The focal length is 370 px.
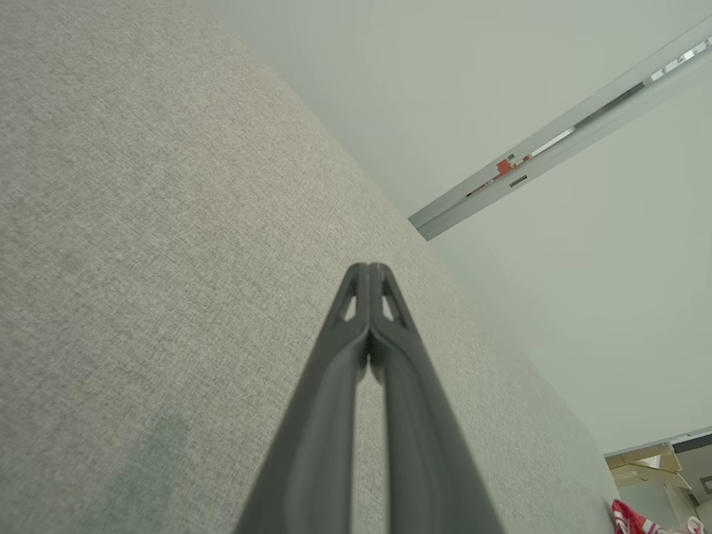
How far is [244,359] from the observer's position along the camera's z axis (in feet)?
0.604

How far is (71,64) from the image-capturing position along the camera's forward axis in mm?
192

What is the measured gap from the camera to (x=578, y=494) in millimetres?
434

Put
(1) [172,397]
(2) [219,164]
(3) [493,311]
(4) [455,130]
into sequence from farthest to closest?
1. (3) [493,311]
2. (4) [455,130]
3. (2) [219,164]
4. (1) [172,397]

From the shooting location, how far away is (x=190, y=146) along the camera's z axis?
22.5cm

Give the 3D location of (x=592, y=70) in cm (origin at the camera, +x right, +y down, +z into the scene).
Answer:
(39.4, -32.9, 57.9)

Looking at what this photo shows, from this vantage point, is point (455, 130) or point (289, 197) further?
point (455, 130)

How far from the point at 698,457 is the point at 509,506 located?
15.497 feet

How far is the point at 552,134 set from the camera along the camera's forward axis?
0.648m

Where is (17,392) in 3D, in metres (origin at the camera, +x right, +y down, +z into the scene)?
(-0.115, 0.043, 0.119)

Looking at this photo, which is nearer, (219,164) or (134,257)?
(134,257)

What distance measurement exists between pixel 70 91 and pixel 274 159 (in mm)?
135

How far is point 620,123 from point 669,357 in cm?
63.7

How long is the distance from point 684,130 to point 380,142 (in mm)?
537

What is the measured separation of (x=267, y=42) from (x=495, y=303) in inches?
29.46

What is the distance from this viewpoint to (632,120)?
0.611 meters

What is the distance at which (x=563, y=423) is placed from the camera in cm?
53.3

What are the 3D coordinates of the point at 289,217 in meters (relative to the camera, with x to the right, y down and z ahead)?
(-0.048, -0.036, 0.262)

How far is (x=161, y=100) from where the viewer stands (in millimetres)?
227

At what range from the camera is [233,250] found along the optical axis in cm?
21.1

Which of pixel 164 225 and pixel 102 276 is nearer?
pixel 102 276

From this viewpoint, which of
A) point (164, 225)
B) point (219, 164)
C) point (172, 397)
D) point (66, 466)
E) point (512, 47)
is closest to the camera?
point (66, 466)

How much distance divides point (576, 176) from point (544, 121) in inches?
5.17
